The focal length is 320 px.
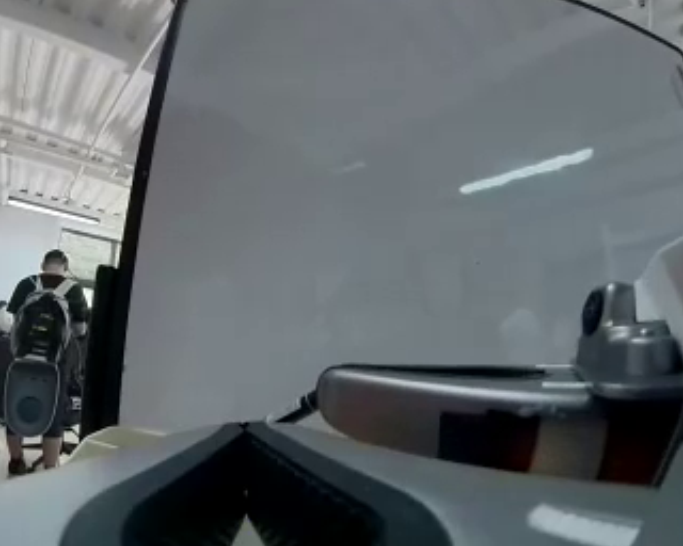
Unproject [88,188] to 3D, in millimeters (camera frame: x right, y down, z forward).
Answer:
(-2603, -942, 2636)

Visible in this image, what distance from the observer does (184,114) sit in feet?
1.099

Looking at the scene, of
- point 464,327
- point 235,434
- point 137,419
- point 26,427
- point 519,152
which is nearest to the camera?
point 235,434

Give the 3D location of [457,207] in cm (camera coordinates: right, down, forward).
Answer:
(12.6, -6.8, 35.4)

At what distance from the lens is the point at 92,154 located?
7.643 feet

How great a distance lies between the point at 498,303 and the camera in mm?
338

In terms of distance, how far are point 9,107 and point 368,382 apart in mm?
3335

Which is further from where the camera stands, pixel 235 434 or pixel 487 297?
pixel 487 297

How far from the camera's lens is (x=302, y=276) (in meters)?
0.309

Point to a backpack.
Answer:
(48, 344)

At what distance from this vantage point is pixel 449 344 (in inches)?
12.56

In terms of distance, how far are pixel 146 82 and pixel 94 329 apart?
2.351m

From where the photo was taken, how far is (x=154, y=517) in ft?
0.174

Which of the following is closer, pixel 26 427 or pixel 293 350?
pixel 293 350

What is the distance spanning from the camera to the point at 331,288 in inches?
12.26

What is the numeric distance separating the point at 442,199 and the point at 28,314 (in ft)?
6.351

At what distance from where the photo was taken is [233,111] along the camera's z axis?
1.126 ft

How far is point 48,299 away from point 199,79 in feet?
5.461
